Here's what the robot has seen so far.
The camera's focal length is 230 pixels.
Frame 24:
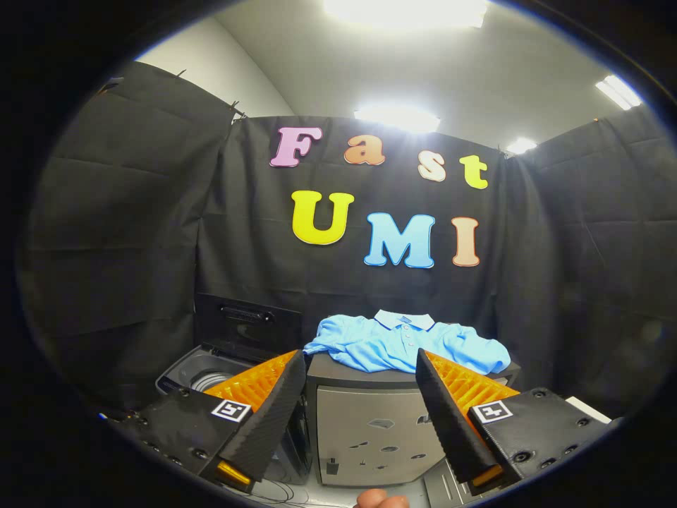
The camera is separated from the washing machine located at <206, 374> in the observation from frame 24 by 52.6 cm.
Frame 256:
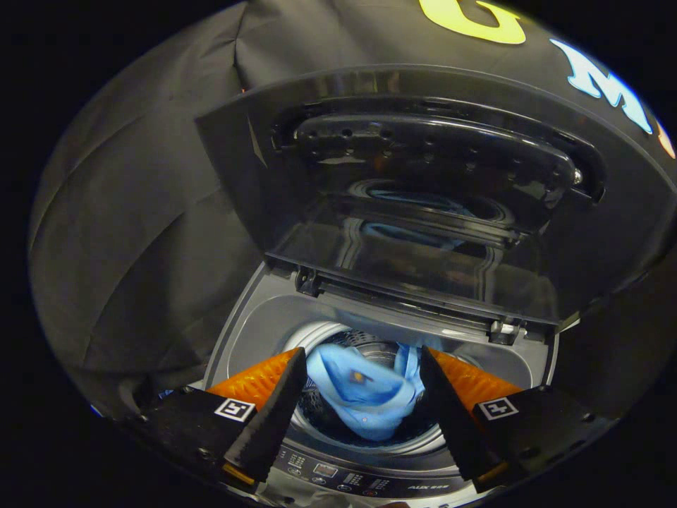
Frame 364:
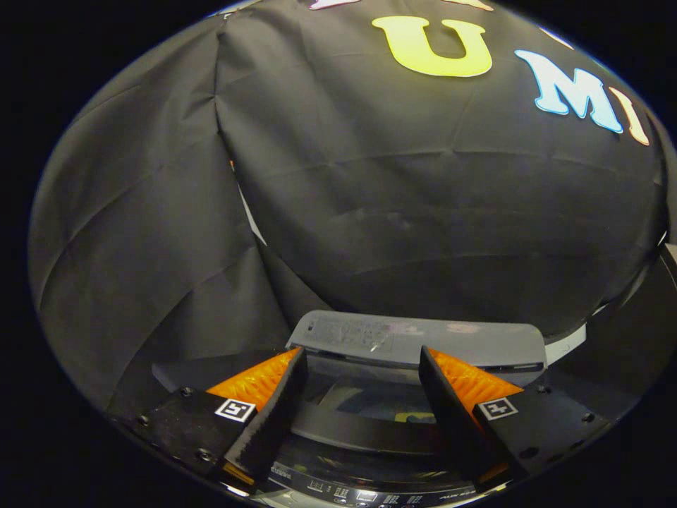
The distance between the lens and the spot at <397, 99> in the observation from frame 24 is 187.1 cm.
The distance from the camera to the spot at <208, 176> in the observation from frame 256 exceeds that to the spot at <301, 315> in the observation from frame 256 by 22.0 cm.
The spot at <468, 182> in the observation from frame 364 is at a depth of 36.1 cm.
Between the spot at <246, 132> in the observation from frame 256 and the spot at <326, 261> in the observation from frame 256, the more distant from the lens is the spot at <326, 261> in the observation from frame 256.
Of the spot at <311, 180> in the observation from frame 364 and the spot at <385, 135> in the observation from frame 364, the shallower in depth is the spot at <385, 135> in the observation from frame 364.
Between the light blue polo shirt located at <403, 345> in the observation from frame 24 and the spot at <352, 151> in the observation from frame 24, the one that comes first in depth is the light blue polo shirt located at <403, 345> in the observation from frame 24.
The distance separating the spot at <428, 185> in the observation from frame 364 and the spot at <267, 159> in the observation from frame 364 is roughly 33.6 cm.
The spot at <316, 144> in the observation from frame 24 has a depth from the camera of 115.7 cm.
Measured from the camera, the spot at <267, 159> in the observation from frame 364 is 42.9 cm away.
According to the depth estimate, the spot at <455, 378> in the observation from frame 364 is 9.0 cm from the camera.
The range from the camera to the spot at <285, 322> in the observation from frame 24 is 59.4 cm.
